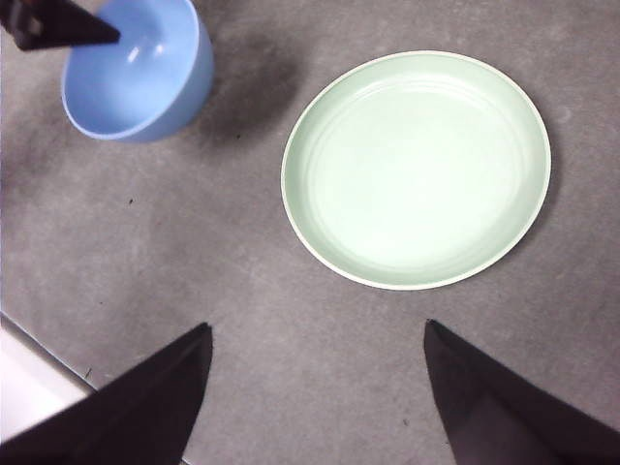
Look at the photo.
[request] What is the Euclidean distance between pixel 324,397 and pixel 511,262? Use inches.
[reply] 6.5
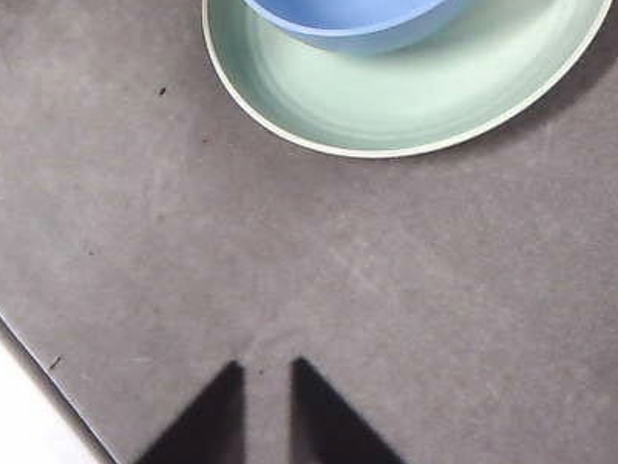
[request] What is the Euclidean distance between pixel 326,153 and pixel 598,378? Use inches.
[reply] 6.1
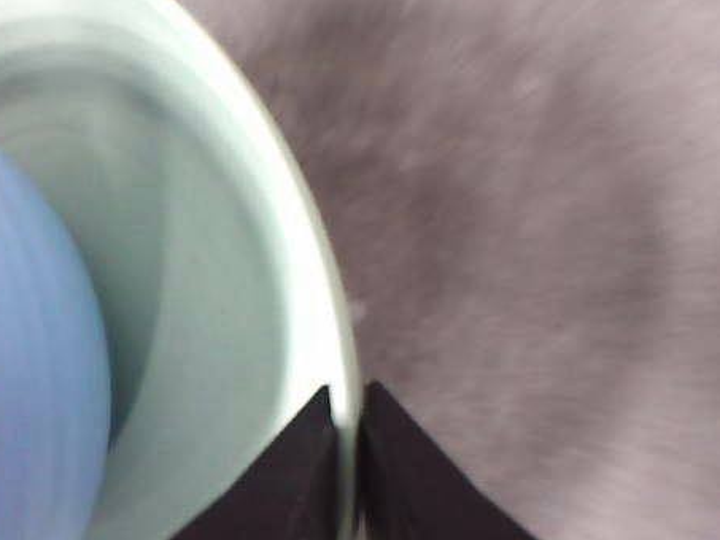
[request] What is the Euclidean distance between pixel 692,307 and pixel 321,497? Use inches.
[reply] 5.1
